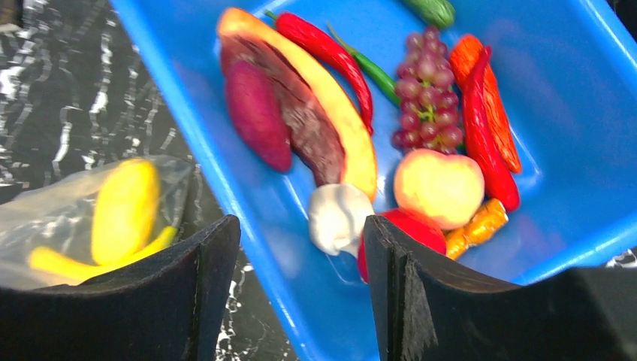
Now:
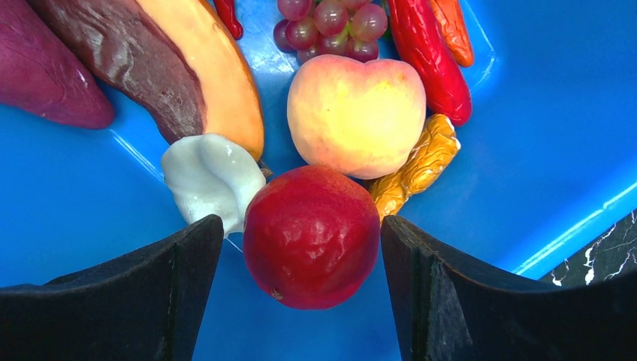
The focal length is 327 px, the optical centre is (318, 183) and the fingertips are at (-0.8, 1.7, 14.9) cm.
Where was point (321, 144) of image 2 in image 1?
[414, 196]
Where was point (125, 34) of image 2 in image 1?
[312, 125]
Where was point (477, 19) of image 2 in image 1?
[527, 149]
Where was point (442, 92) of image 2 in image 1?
[497, 184]
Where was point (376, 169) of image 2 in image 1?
[448, 219]
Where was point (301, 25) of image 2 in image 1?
[410, 133]
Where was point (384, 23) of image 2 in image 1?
[460, 137]
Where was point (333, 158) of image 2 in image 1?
[421, 205]
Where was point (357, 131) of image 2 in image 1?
[439, 191]
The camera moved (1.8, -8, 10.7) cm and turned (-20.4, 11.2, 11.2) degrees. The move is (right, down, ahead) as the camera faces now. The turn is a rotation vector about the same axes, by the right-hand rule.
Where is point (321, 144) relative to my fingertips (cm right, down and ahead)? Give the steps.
Match in image 1: (414, 196)
Lens distortion: small
Corrected for the turn = (414, 196) rotated by (20.4, -11.2, -11.2) degrees = (340, 65)
Parallax in y = 65 - 144 = -79 px
Pixels from centre = 65 - 183 = -118 px
Depth = (focal length * move down - pixels from centre * move ahead) / parallax = (327 * (-8) - (-118) * 10.7) / (-79) = (-2616 - (-1262.6)) / (-79) = -1353.4 / (-79) = 17.1 cm
Right of the camera = (x - centre x) * depth / focal length = (321 - 318) * 17.1 / 327 = 0.2 cm
Down from the camera = (y - centre y) * depth / focal length = (144 - 183) * 17.1 / 327 = -2.0 cm
Offset = (right, down, depth) - fingertips = (0.2, -2.0, 17.1) - (-0.8, 1.7, 14.9) = (1.0, -3.7, 2.2) cm
Between the fingers? no
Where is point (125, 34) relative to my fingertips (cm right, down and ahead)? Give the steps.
Match in image 1: (312, 125)
Lens distortion: small
Corrected for the turn = (312, 125) rotated by (20.4, -11.2, -11.2) degrees = (215, -3)
Parallax in x = 215 - 125 = 90 px
Pixels from centre = 215 - 318 = -103 px
Depth = (focal length * move right - pixels from centre * move ahead) / parallax = (327 * 1.8 - (-103) * 10.7) / 90 = (588.6 - (-1102.1)) / 90 = 1690.7 / 90 = 18.8 cm
Right of the camera ~ -11.3 cm
Down from the camera ~ -8.7 cm
Offset = (right, down, depth) - fingertips = (-11.3, -8.7, 18.8) - (-0.8, 1.7, 14.9) = (-10.5, -10.4, 3.9) cm
Between the fingers? no
